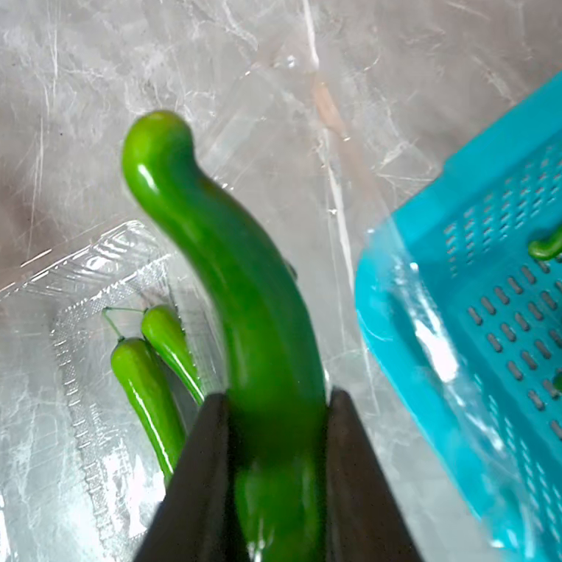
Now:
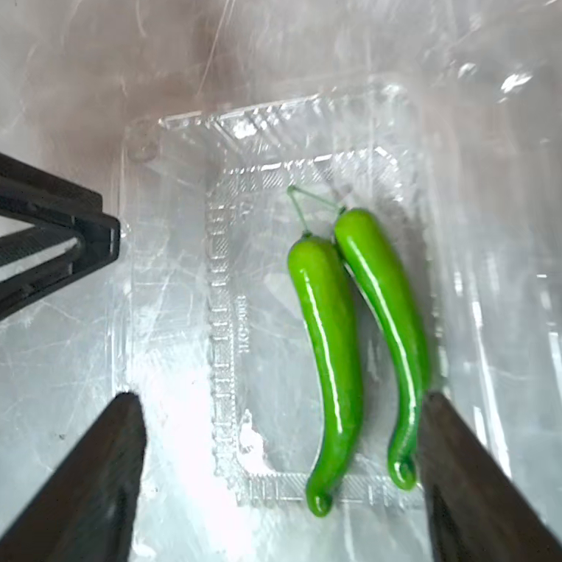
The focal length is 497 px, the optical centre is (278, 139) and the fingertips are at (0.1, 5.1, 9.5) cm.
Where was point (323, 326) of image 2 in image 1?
[145, 405]
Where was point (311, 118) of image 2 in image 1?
[112, 250]
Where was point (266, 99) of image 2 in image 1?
[76, 247]
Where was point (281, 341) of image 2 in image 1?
[130, 427]
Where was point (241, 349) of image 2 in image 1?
[102, 446]
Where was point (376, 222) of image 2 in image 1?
[173, 311]
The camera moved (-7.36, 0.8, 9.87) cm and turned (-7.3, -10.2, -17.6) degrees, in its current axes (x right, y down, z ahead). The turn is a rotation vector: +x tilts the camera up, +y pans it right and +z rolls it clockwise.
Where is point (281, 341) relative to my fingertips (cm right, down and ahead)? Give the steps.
Same point in image 1: (130, 427)
Lens distortion: small
Without the rotation = (130, 427) rotated by (7.3, 10.2, 17.6) degrees = (165, 299)
Parallax in x = 165 - 281 = -116 px
Pixels from centre = 165 - 278 = -113 px
Depth = (focal length × move right - pixels from centre × move ahead) / parallax = (497 × (-7.36) - (-113) × 9.87) / (-116) = (-3657.92 - (-1115.31)) / (-116) = -2542.61 / (-116) = 21.9 cm
Right of the camera ≈ 0.1 cm
Down from the camera ≈ 8.3 cm
Offset = (right, down, depth) - fingertips = (0.1, 8.3, 21.9) - (0.1, 5.1, 9.5) = (0.0, 3.2, 12.4) cm
Would closing now pinch that exact spot? no
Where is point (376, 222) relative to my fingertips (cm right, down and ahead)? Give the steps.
Same point in image 1: (173, 311)
Lens distortion: small
Without the rotation = (173, 311) rotated by (7.3, 10.2, 17.6) degrees = (229, 216)
Parallax in x = 229 - 376 = -147 px
Pixels from centre = 229 - 278 = -49 px
Depth = (focal length × move right - pixels from centre × move ahead) / parallax = (497 × (-7.36) - (-49) × 9.87) / (-147) = (-3657.92 - (-483.63)) / (-147) = -3174.29 / (-147) = 21.6 cm
Right of the camera ≈ 4.3 cm
Down from the camera ≈ 3.4 cm
Offset = (right, down, depth) - fingertips = (4.3, 3.4, 21.6) - (0.1, 5.1, 9.5) = (4.2, -1.7, 12.1) cm
Would closing now pinch that exact spot? no
